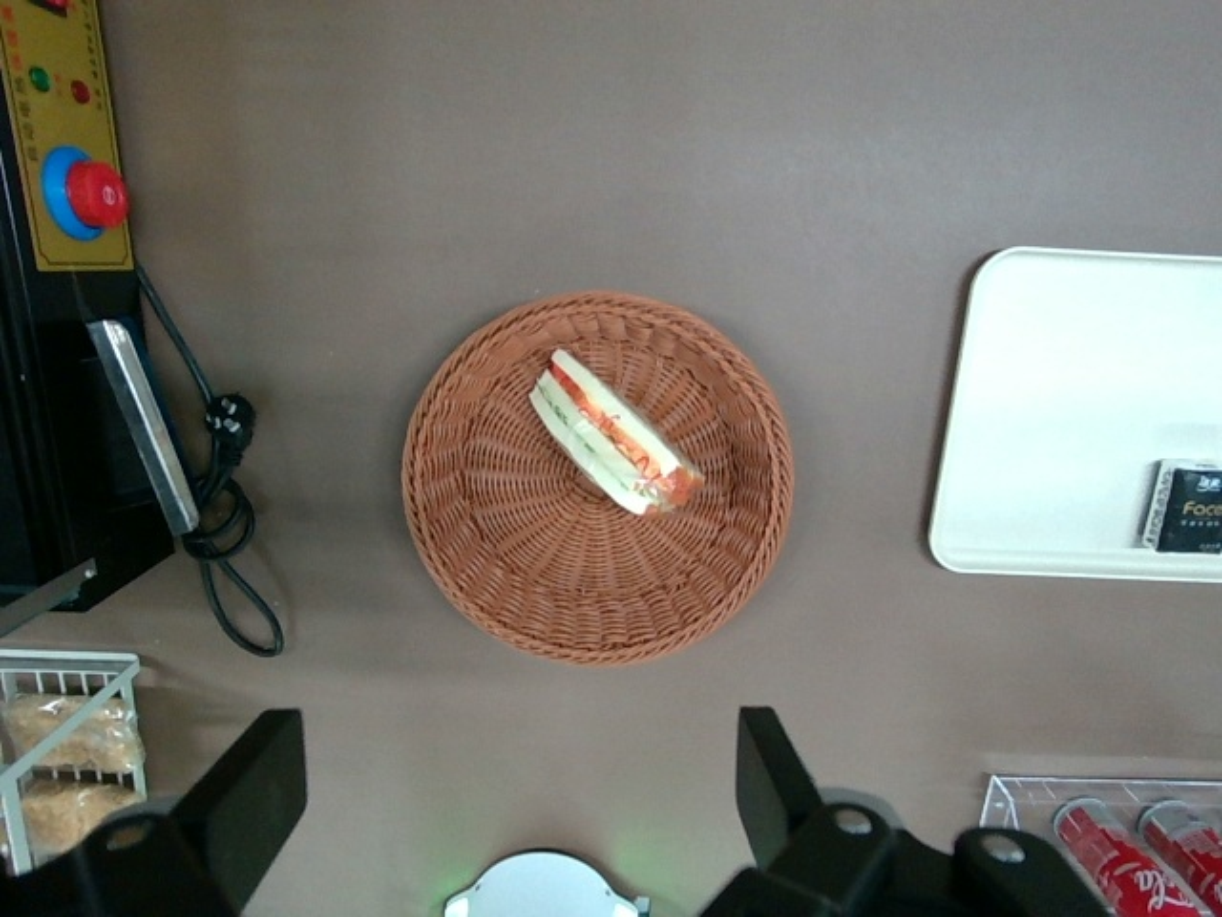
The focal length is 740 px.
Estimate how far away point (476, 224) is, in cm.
55.9
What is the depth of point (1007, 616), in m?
0.650
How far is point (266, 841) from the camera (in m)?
0.127
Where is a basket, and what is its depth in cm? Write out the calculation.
Location: (480, 574)
Edge pixels: (401, 478), (793, 478)
Apparent size = 793 − 401 = 392 px
Physical size ≈ 29.3 cm
Depth = focal length × physical size / apparent size = 740 × 29.3 / 392 = 55.3 cm
